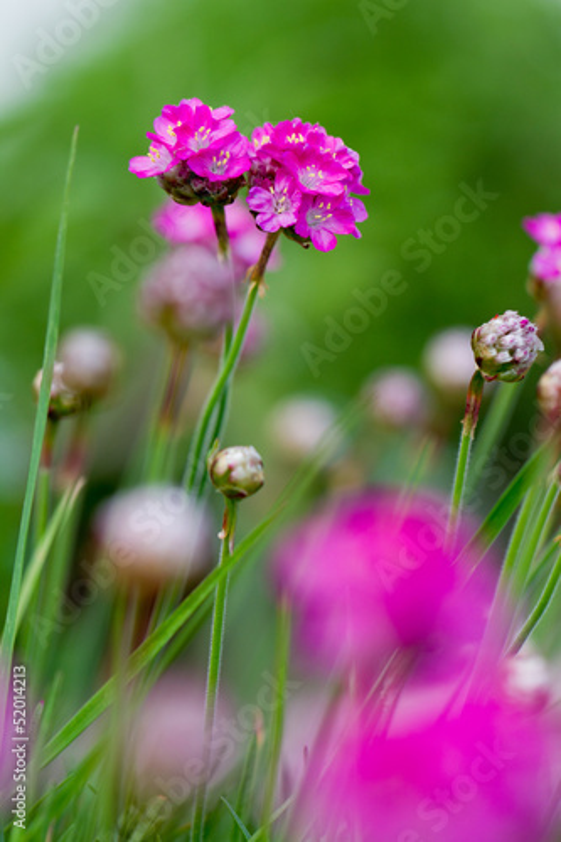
[request] Identify whichever of the clump of flowers at (x=379, y=581) and the green stem at (x=228, y=366) lies farther from the camera.
[reply] green stem
[request] Estimate depth: the thin green leaf at (x=46, y=549). Use centimeters.
[reply] 20.7
[request] For my lab report, what is the width of the flower bud at (x=154, y=536) (centimeters)?
[reply] 1.4
